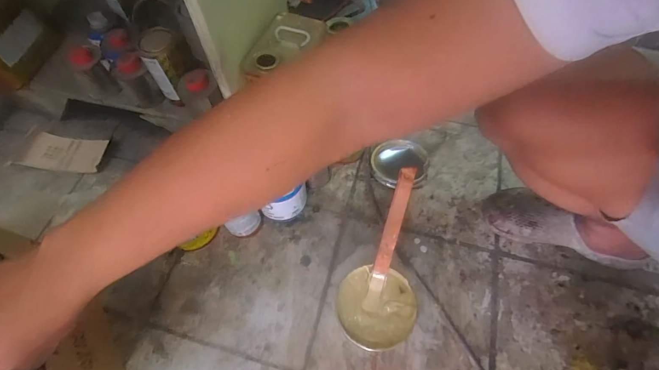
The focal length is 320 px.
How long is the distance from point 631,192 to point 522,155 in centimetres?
10.4

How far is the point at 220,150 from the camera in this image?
8.44 inches

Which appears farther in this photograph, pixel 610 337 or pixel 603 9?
pixel 610 337

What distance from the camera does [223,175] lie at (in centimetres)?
22.1

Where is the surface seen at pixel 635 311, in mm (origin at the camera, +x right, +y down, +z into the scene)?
(553, 230, 600)

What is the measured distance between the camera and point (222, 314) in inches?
22.84

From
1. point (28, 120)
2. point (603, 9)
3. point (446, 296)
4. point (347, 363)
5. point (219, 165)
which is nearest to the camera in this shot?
point (603, 9)

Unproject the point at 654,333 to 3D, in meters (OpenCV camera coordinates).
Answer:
(0.571, 0.261, 0.584)

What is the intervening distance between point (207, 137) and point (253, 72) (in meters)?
0.354

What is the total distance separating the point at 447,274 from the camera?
62.4 cm

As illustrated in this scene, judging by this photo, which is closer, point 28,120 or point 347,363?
point 347,363

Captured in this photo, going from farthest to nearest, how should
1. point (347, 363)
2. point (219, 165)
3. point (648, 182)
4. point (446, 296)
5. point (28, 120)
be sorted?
point (28, 120)
point (446, 296)
point (347, 363)
point (648, 182)
point (219, 165)

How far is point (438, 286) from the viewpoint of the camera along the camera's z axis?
2.006ft

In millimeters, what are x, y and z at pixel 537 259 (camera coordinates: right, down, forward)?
(405, 145, 639)

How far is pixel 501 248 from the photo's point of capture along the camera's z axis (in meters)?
0.649

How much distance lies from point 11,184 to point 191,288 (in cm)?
55.9

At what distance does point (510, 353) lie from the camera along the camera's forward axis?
566 mm

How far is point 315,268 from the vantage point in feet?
2.046

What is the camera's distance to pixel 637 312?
59.9 cm

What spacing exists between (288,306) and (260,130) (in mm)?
462

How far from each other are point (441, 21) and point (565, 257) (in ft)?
2.142

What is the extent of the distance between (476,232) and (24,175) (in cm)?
104.0

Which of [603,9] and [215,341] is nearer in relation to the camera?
[603,9]
